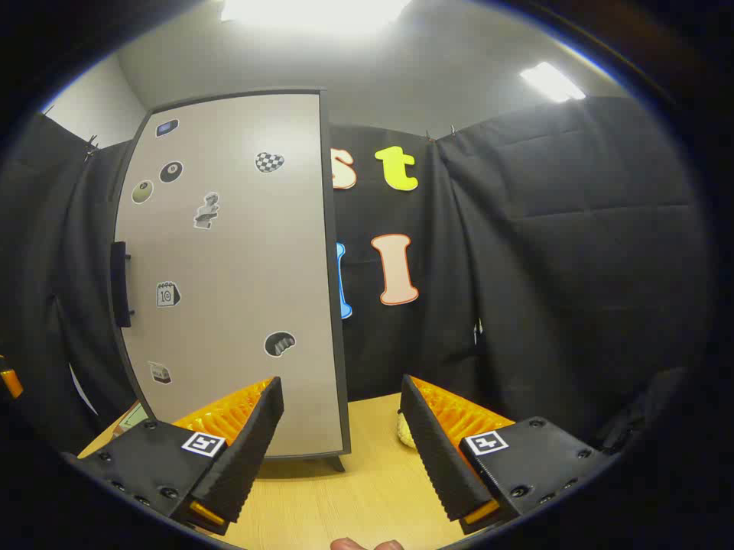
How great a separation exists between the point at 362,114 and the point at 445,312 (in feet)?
3.725

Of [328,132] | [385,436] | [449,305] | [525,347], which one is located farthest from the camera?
[449,305]

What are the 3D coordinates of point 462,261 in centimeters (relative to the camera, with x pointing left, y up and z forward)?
(-39.1, 6.2, 94.1)

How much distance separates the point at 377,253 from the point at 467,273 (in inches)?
14.87

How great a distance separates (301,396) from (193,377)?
7.16 inches

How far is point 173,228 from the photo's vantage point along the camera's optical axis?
0.915ft

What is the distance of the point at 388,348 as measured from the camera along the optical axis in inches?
37.89

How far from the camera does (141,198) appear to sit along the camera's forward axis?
0.254m

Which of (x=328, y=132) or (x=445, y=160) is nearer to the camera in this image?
(x=328, y=132)

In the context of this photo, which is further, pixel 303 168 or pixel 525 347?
pixel 525 347

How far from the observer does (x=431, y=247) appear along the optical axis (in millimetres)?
971

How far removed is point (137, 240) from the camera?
25.4 cm

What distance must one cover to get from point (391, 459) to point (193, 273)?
2.174ft

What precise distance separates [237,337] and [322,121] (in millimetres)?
433

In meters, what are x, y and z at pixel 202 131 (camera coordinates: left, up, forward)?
(0.279, 0.295, 0.289)

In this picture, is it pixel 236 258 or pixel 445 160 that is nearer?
pixel 236 258

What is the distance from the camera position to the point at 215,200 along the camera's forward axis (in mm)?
302

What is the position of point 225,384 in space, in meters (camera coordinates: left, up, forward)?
(0.216, -0.195, 0.299)

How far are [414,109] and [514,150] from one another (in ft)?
2.172

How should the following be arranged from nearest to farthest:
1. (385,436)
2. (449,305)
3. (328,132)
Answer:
(328,132) → (385,436) → (449,305)

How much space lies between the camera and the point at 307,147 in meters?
0.347

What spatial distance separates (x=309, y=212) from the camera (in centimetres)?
34.7

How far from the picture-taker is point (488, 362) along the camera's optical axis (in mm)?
798
